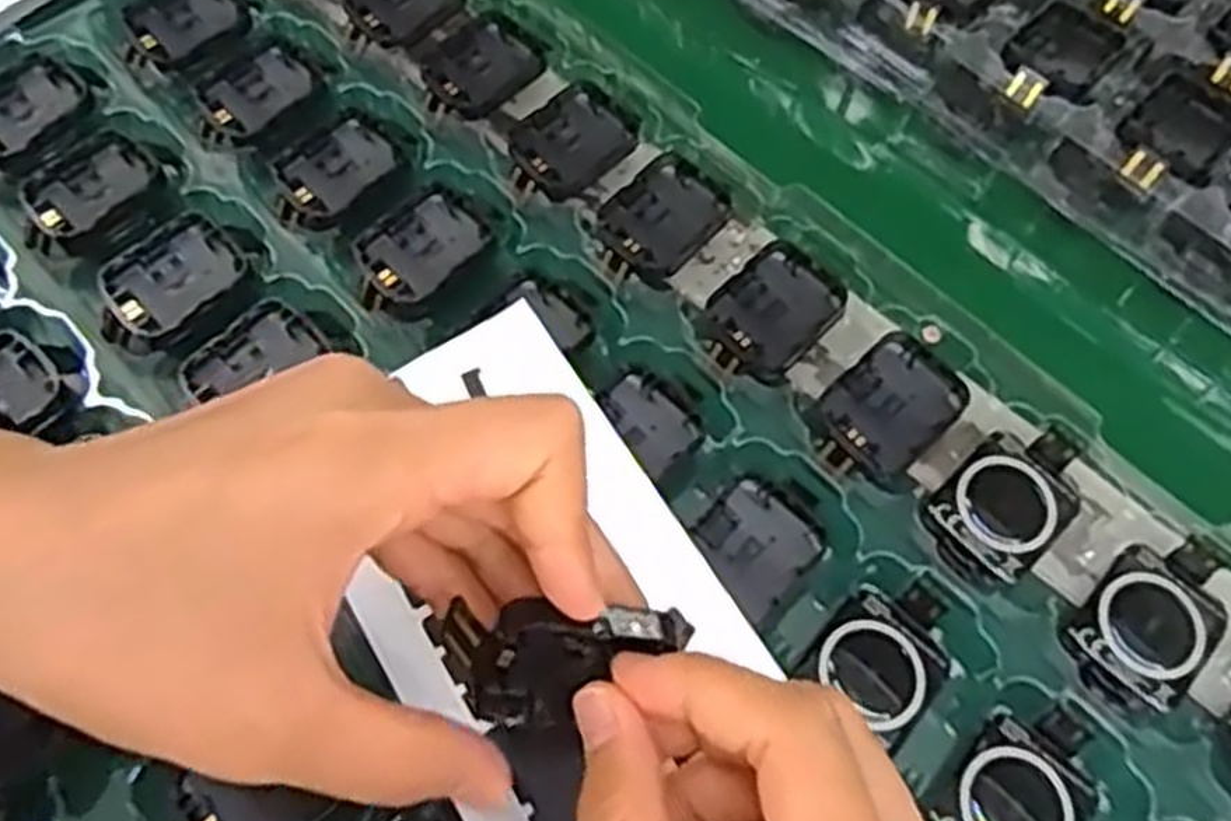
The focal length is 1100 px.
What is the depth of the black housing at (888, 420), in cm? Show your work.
Edges: (933, 352), (833, 463)
Actual span: about 4.5 cm
Apparent span = sqrt((933 - 833)^2 + (463 - 352)^2) = 149 px
Distance = focal length * actual span / apparent span = 1100 * 4.5 / 149 = 33.2 cm
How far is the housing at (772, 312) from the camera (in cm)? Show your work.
Edges: (814, 262), (717, 360)
Actual span: about 4.4 cm
Apparent span = sqrt((814 - 717)^2 + (360 - 262)^2) = 138 px
Distance = focal length * actual span / apparent span = 1100 * 4.4 / 138 = 35.1 cm
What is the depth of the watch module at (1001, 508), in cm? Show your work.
Edges: (1045, 459), (953, 555)
Actual span: about 3.9 cm
Apparent span = sqrt((1045 - 953)^2 + (555 - 459)^2) = 133 px
Distance = focal length * actual span / apparent span = 1100 * 3.9 / 133 = 32.3 cm
